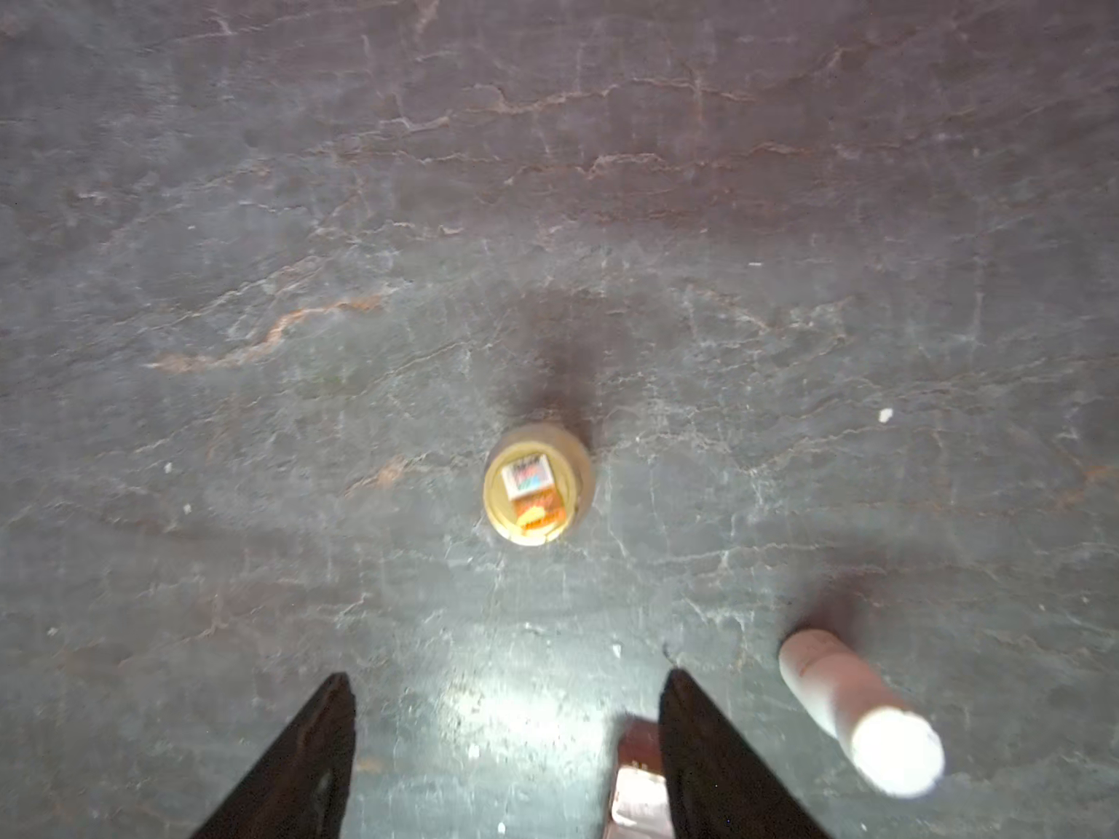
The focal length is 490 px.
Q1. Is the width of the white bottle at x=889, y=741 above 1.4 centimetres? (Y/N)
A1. Y

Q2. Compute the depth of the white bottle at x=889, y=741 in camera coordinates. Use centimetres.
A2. About 18.9 centimetres

